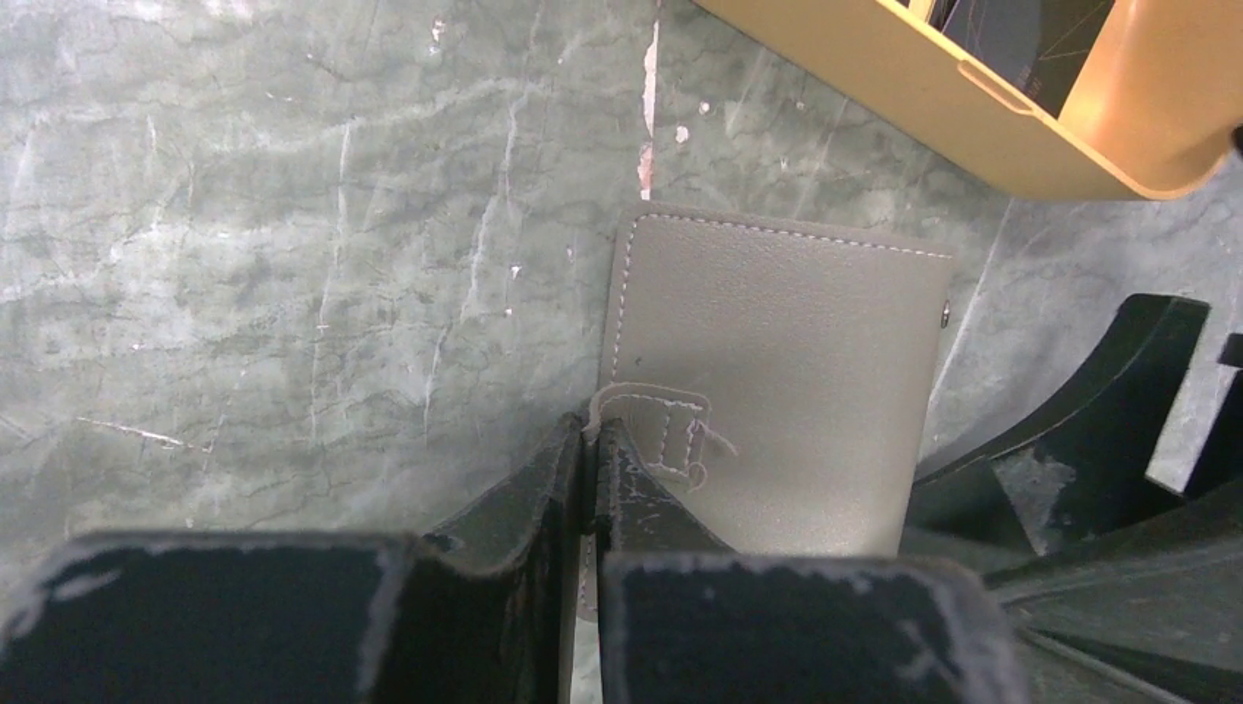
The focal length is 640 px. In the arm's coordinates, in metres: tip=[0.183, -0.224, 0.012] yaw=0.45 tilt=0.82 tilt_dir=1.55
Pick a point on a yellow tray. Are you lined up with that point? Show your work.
Yellow tray: at (1136, 140)
Where the gripper would land if it went straight down: (580, 420)
Error right in the picture ≈ 0.170 m
Error up in the picture ≈ 0.076 m
Picture right, in the arm's axes = (cos(yaw), sin(yaw)) = (cos(0.45), sin(0.45)) = (0.900, 0.435)
Picture up, in the arm's axes = (-sin(yaw), cos(yaw)) = (-0.435, 0.900)
Move = error right × picture right + error up × picture up = 0.170 × (0.900, 0.435) + 0.076 × (-0.435, 0.900) = (0.120, 0.142) m
Target = tip + move = (0.183, -0.224) + (0.120, 0.142) = (0.303, -0.082) m
Distance to move = √(0.120² + 0.142²) = 0.186 m
Lined up (within 0.02 m)? 0.186 ≥ 0.02, so no
